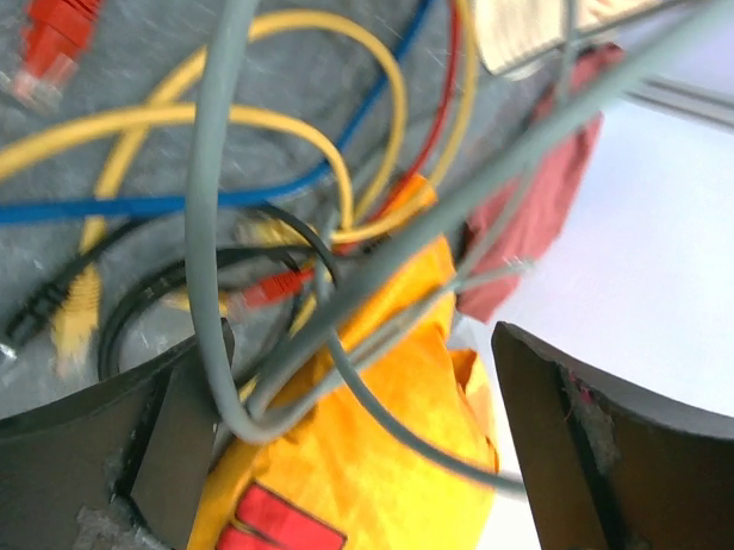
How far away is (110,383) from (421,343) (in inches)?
10.20

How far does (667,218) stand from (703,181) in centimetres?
6.5

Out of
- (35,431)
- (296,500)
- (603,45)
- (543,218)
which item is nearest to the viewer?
(35,431)

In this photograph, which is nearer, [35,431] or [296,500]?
[35,431]

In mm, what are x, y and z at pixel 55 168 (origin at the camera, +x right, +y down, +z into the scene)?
(-105, -36, 155)

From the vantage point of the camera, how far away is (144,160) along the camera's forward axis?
177mm

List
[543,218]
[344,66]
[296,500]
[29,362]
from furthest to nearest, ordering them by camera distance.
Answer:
[543,218], [296,500], [344,66], [29,362]

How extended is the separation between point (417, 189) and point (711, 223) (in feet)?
1.521

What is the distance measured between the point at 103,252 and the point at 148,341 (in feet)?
0.202

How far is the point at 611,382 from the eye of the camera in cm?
9.7

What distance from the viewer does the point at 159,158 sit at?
0.181 m

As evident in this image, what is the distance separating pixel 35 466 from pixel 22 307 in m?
0.134

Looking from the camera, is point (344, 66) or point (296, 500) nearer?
point (344, 66)

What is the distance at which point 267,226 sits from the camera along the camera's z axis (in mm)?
241

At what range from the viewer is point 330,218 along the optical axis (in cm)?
26.7

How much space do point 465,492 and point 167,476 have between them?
308mm

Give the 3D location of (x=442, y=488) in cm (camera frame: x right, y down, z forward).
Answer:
(5.3, 15.0, 32.6)

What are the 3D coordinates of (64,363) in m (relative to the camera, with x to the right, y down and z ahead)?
(-0.127, 0.037, 0.194)

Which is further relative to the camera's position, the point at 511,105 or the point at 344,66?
the point at 511,105

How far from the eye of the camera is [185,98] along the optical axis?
0.174 meters

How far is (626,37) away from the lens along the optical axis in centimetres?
53.2

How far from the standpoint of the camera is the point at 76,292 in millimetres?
178

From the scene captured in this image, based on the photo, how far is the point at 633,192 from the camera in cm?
61.0
